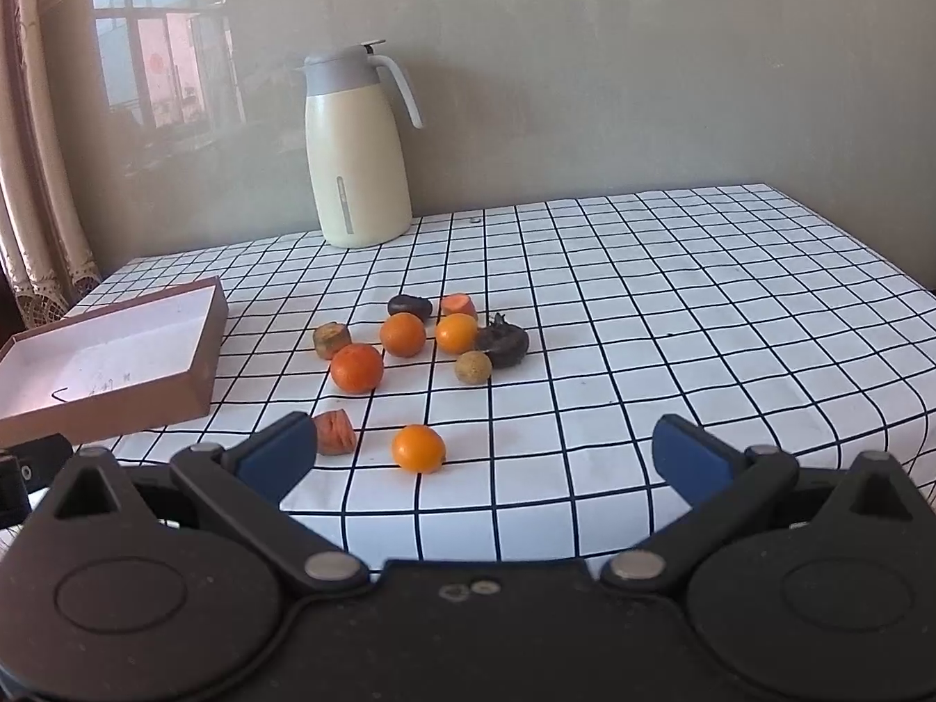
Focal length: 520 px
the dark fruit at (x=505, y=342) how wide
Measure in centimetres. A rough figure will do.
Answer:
4 cm.
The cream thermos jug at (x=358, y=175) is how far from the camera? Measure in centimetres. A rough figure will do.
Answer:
64 cm.
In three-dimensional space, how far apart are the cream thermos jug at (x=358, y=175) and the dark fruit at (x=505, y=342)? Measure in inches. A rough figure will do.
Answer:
14 in.
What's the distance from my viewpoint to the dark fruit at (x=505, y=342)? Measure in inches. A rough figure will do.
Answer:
16 in.
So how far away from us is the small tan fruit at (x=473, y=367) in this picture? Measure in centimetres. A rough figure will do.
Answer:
39 cm.
